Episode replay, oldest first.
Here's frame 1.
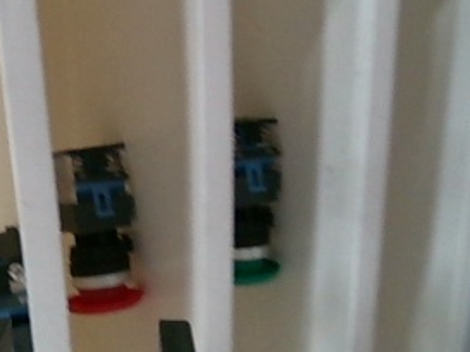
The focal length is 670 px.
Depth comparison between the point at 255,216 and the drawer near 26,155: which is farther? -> The point at 255,216
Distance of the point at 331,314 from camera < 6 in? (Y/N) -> N
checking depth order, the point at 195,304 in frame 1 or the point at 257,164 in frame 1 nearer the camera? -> The point at 195,304 in frame 1
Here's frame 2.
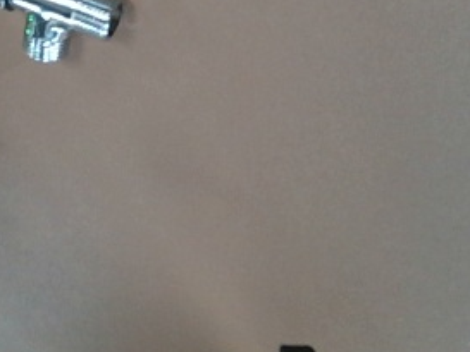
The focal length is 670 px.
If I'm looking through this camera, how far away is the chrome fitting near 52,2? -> Roughly 9.9 in
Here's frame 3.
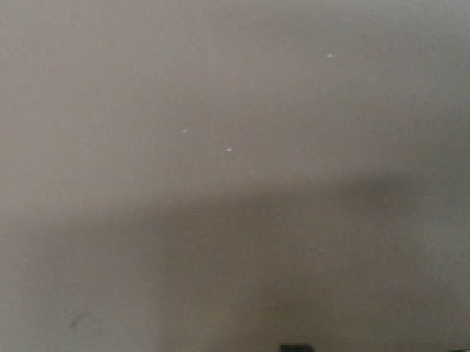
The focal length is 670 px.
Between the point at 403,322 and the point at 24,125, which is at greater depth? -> The point at 403,322
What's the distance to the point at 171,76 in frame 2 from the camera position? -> Roughly 11.0 in
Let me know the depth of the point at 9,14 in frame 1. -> Roughly 6.6 in
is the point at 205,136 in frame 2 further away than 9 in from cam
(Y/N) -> Y
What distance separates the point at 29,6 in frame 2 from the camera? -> Roughly 10.0 in
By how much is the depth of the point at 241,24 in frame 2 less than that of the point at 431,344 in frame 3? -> 13.2 in
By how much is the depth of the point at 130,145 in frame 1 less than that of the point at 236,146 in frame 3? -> 7.4 in
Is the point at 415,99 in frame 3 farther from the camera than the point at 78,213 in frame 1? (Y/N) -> Y
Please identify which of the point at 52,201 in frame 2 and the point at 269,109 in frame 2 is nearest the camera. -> The point at 269,109 in frame 2
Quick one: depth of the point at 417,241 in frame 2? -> Roughly 11.6 in
